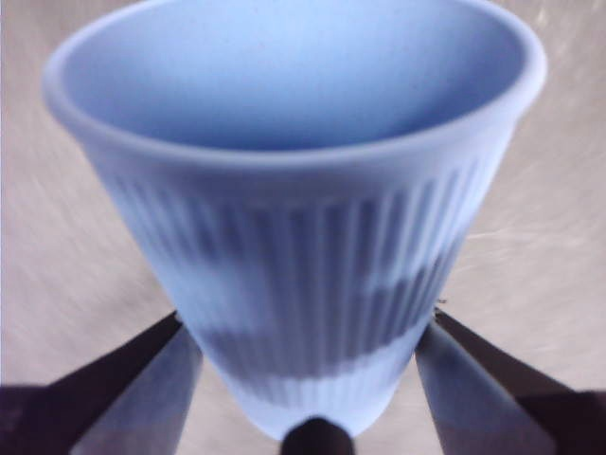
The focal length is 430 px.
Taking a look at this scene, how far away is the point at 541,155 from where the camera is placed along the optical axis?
22.5 cm

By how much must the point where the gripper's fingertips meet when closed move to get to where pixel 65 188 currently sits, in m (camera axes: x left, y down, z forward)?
(0.106, -0.042, 0.052)

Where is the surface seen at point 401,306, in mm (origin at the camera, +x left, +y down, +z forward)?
(-17, 15, 80)

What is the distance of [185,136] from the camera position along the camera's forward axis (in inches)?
4.01

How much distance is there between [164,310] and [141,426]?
133mm

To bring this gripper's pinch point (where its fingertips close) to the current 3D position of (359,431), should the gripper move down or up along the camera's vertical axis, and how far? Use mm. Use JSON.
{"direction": "down", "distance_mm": 33}

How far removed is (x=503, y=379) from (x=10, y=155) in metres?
0.19

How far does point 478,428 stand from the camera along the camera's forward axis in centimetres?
9.5

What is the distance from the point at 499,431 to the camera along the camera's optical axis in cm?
8.7

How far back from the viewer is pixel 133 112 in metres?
0.09

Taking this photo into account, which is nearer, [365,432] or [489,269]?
[489,269]

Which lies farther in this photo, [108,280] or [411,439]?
[411,439]

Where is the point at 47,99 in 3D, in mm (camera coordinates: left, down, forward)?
(39, -19, 64)

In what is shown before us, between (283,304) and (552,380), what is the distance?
0.06 m

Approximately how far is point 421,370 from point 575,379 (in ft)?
0.87

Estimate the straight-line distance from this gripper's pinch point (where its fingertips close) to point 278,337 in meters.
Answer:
0.05

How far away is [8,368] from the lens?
184mm

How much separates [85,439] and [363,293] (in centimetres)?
5.3

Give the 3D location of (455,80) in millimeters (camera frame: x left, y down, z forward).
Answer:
(-31, -32, 93)

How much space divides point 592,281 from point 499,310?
0.07m

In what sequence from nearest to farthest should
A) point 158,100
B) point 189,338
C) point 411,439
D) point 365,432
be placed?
point 158,100
point 189,338
point 365,432
point 411,439

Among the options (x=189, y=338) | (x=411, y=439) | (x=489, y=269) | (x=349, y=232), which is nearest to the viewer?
(x=349, y=232)

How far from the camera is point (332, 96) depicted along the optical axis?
0.369 ft

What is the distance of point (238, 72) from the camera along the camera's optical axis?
0.346ft

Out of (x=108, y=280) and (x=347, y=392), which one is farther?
(x=108, y=280)

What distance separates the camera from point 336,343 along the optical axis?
0.08 meters

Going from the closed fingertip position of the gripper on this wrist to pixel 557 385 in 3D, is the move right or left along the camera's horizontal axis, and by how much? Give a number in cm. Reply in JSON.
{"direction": "right", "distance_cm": 4.8}
